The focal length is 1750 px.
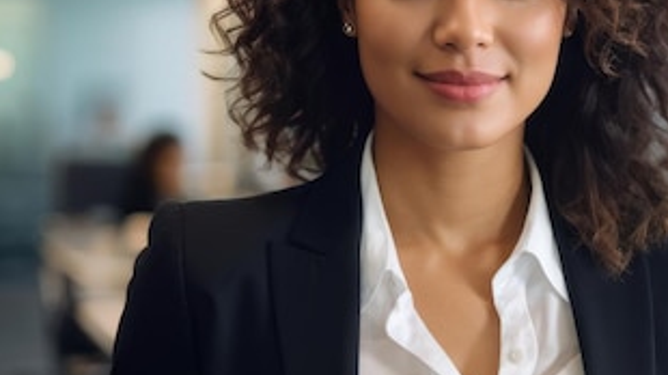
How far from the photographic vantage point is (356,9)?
5.33 feet

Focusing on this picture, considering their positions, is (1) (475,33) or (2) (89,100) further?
(2) (89,100)

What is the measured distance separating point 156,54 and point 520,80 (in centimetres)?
1625

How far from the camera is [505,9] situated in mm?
1554

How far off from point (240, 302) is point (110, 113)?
597 inches

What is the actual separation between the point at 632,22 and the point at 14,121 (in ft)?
51.9

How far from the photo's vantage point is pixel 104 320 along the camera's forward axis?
20.1 ft

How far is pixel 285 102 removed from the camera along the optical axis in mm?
1739

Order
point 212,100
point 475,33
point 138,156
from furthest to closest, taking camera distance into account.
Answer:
point 212,100 > point 138,156 > point 475,33

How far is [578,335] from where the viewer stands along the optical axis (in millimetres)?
1632

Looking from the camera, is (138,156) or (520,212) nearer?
(520,212)

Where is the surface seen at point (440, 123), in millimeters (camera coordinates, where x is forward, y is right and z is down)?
(1564, 95, -57)

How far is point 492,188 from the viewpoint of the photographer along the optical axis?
1.68 m

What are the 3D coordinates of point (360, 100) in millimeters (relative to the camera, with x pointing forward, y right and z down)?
(1766, 27, -88)

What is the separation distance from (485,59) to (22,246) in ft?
51.2

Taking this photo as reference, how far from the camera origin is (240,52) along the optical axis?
176 centimetres

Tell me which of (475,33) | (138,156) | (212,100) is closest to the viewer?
(475,33)

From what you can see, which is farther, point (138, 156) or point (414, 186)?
point (138, 156)

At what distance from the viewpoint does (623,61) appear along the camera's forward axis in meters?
1.70

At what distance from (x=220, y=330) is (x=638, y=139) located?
1.53 feet

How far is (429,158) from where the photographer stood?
1.66 metres

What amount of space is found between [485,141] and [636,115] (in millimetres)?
229

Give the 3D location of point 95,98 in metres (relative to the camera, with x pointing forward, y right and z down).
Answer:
(17.34, -2.33, -0.88)
